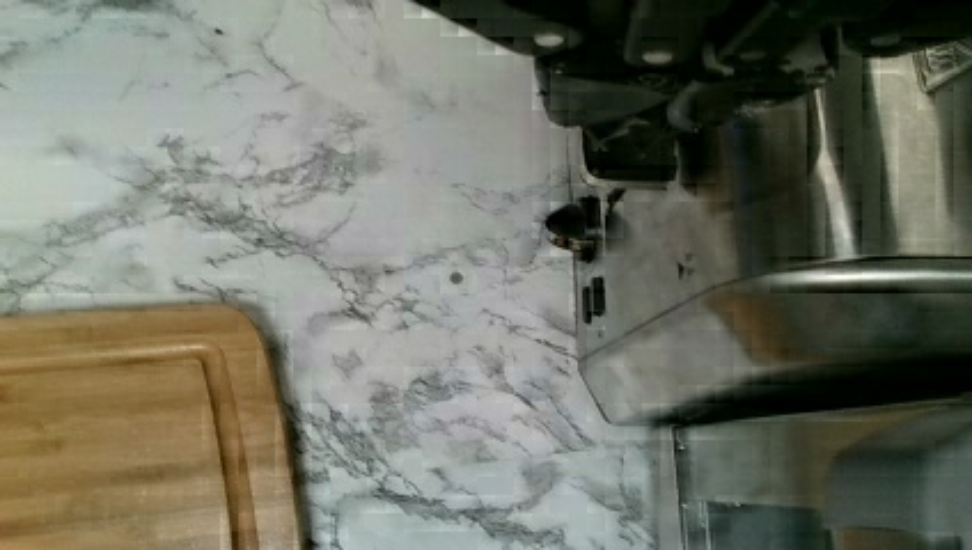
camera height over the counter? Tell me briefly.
The camera is at 33.0 cm.
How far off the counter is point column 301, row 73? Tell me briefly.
Its height is 0.0 cm.
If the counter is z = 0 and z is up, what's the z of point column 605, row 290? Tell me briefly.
It's 7.1 cm up.
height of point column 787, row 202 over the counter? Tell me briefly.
Its height is 17.4 cm.
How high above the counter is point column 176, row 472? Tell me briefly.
It's 1.9 cm up.
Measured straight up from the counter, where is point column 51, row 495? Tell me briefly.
It's 1.9 cm up.
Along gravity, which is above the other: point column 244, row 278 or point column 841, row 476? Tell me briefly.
Point column 841, row 476 is higher.
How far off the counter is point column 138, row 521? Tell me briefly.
It's 1.9 cm up.
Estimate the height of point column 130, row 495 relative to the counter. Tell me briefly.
Its height is 1.9 cm.
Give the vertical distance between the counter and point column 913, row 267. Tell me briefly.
Its height is 18.5 cm.
